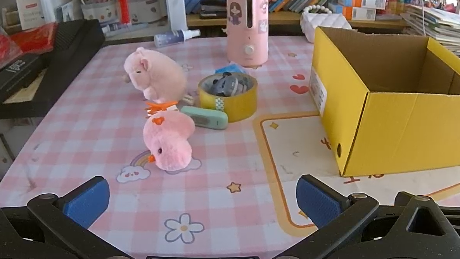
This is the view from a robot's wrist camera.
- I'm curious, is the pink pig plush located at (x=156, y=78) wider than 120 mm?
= No.
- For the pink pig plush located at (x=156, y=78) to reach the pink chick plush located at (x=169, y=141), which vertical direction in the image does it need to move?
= down
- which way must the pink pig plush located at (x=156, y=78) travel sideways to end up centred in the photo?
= right
